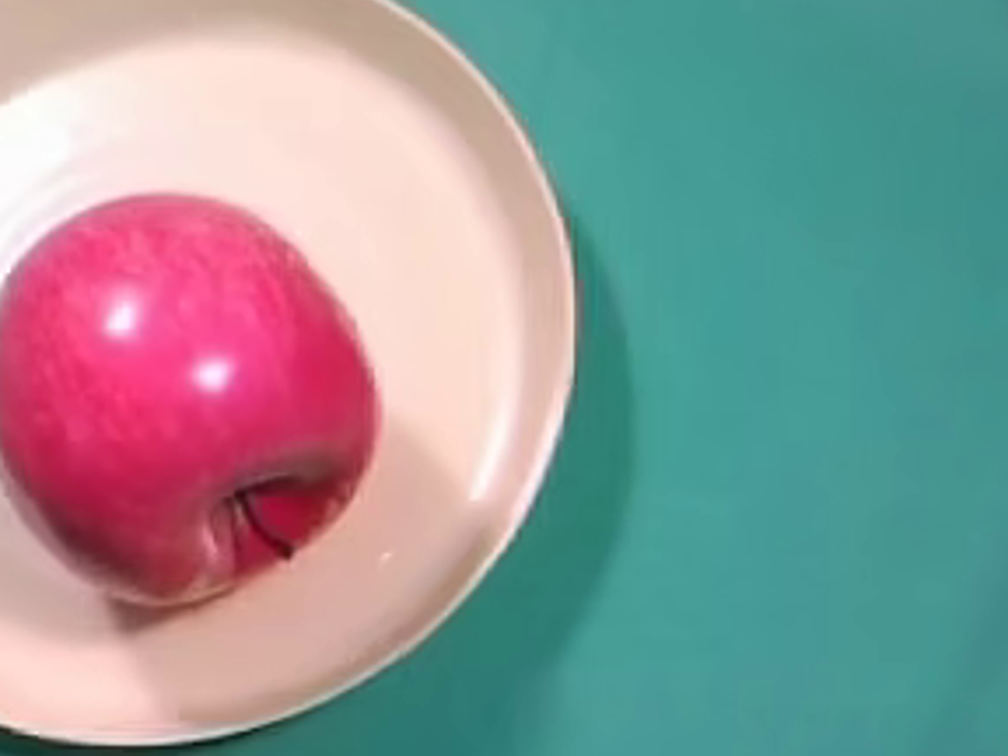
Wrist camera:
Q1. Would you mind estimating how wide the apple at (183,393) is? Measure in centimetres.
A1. 7 centimetres.

